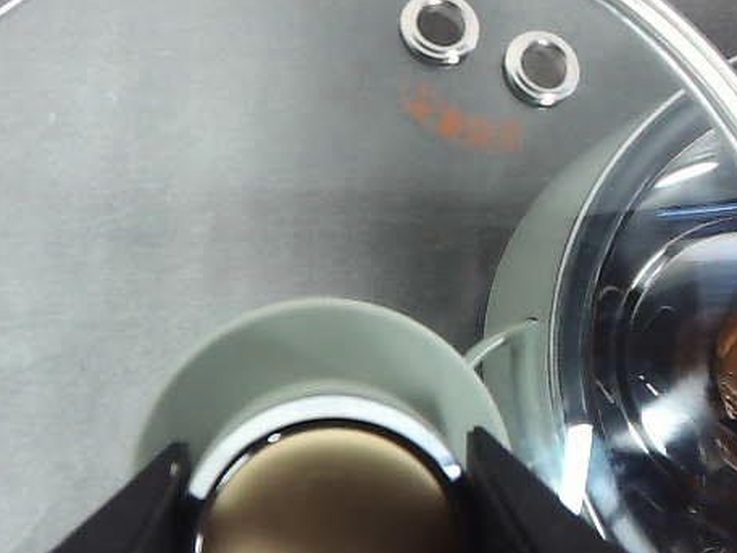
1. Okay, the surface at [331, 411] versus the surface at [453, 153]: which one's closer to the camera? Use a full sentence.
The nearer to the camera, of the surface at [331, 411] and the surface at [453, 153], is the surface at [331, 411].
2. Okay, the surface at [213, 521] versus the surface at [186, 181]: which one's closer to the camera? Use a full sentence.
The nearer to the camera, of the surface at [213, 521] and the surface at [186, 181], is the surface at [213, 521].
3. Okay, the surface at [502, 52] versus the surface at [208, 469]: which one's closer to the camera? Use a full sentence.
The nearer to the camera, of the surface at [502, 52] and the surface at [208, 469], is the surface at [208, 469].
4. Camera-to-surface at [166, 223] range? Use a full sentence.
Along the camera's viewing axis, the surface at [166, 223] is 41.0 cm out.
5. What distance is there between the surface at [453, 153] and the surface at [502, 52]? Use a full sentence.
A string stretched from the surface at [453, 153] to the surface at [502, 52] would measure 6.5 cm.
